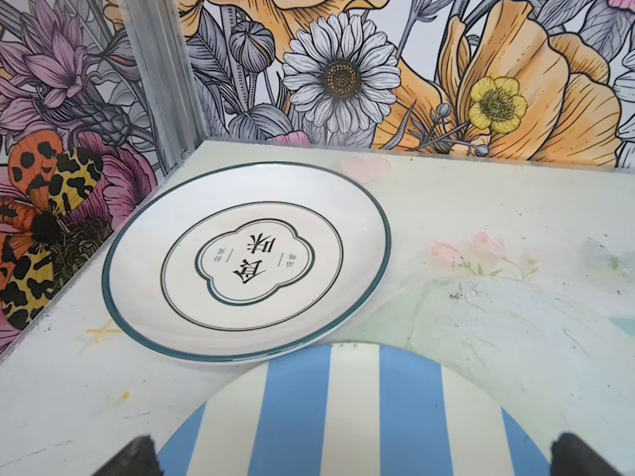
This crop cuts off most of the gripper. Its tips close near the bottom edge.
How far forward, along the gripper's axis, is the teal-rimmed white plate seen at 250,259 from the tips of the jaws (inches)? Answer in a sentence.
Measured along the approach axis, the fingertips are short of the teal-rimmed white plate seen at 250,259 by 7.6 inches.
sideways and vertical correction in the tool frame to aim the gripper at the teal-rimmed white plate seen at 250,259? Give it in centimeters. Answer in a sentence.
To line the gripper up with the teal-rimmed white plate seen at 250,259 in its own frame, it should move 8.0 centimeters to the left and 6.1 centimeters down.
